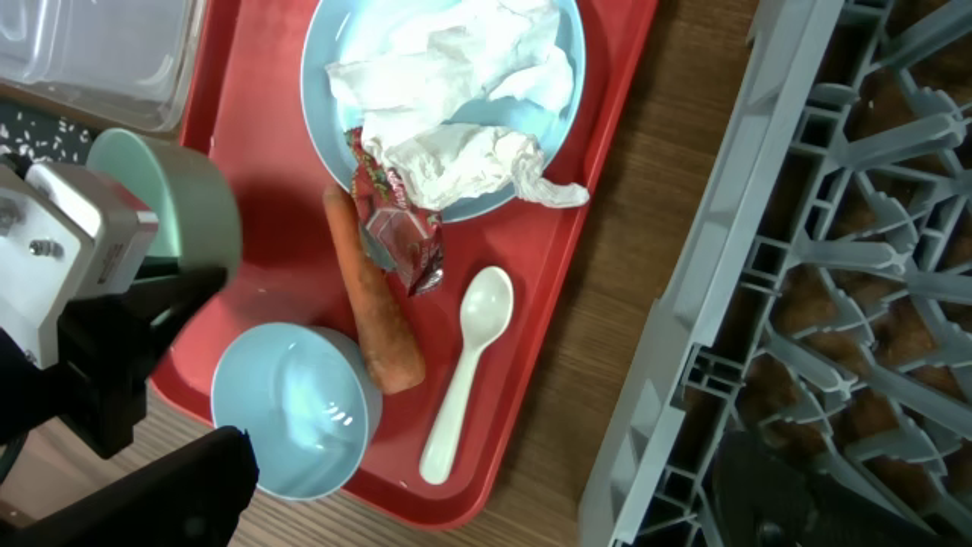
Side of the white tissue at column 463, row 158 with respect to the end effector: left or right?
left

how far in front of the tool tip is the white tissue at column 463, row 158, along the approach
Give it in millimeters.
214 mm

Which way should the end effector shift to line up with the red tray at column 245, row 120, left or right?
left

distance camera the carrot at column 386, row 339
Give it in millimeters.
310 mm

sideways offset the red wrapper vs gripper
Give it in millimeters.
left: 49 mm

Where does the red tray lie vertically with respect to the gripper's line of approach, according to the wrist camera? Give it in millimeters.
up: 23 mm

Where does the carrot sit laterally compared with the fingertips? Give it in millimeters.
left: 61 mm

